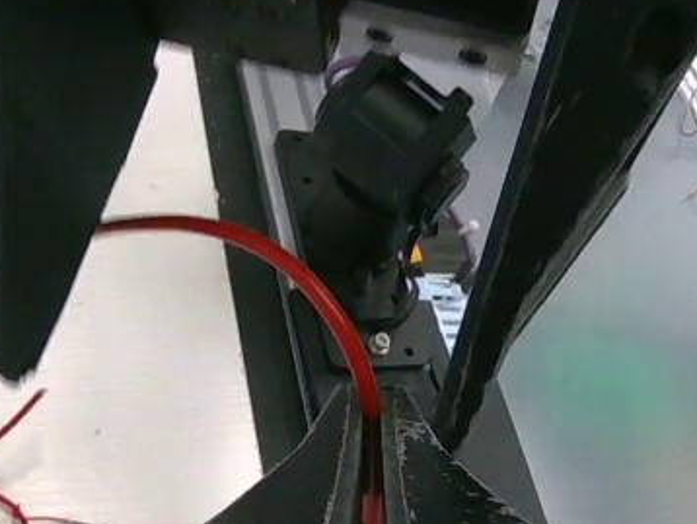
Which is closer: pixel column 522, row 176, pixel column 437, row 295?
pixel column 522, row 176

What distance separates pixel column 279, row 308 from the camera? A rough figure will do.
About 19 inches.

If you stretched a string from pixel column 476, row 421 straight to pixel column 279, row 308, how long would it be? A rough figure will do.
My estimate is 6 inches.

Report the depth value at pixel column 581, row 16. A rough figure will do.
It's 4 inches away.

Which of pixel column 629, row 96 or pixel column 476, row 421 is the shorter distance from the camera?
Looks like pixel column 629, row 96.

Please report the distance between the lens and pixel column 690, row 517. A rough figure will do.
It's roughly 19 inches from the lens.

